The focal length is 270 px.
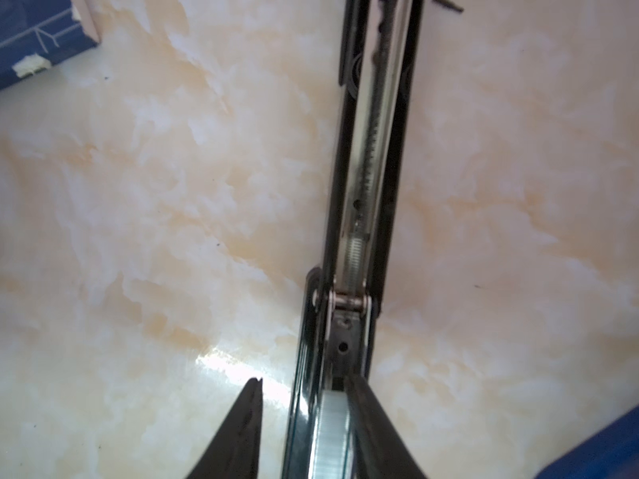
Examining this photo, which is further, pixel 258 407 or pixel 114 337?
pixel 114 337

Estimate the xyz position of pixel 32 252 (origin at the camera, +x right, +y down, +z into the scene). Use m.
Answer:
(-0.141, 0.006, 0.123)

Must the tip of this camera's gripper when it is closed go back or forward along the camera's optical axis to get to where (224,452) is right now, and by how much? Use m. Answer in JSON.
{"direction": "back", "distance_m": 0.032}

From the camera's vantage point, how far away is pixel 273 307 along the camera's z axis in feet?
0.416

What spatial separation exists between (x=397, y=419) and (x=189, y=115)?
167mm

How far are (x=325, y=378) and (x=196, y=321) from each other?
6.8 centimetres

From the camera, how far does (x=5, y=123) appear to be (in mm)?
116

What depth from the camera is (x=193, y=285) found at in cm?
12.5

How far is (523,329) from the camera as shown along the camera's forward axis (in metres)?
0.129

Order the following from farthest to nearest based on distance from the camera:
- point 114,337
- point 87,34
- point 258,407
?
point 114,337, point 87,34, point 258,407

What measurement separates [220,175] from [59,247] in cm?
8.7

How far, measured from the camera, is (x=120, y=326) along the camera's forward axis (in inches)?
5.02

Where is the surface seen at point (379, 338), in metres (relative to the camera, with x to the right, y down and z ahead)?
(0.028, 0.044, 0.129)

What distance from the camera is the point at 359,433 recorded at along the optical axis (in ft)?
0.256

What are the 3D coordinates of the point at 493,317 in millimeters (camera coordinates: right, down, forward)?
(79, 33, 128)

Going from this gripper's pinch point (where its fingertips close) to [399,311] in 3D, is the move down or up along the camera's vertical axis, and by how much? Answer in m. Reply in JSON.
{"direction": "up", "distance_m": 0.019}

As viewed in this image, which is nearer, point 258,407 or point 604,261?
point 258,407

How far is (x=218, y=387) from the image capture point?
131 mm

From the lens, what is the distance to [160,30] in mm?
112

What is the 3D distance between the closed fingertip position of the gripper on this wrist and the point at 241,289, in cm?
5.2

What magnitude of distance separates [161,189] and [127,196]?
1.7 centimetres

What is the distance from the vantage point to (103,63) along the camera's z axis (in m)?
0.114

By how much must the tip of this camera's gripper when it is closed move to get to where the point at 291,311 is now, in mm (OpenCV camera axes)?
(-7, -18, 33)

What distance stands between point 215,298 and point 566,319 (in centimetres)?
16.2

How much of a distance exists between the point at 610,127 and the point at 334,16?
0.403 feet

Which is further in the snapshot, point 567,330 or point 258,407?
point 567,330

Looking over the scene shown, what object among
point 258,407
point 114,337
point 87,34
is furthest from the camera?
point 114,337
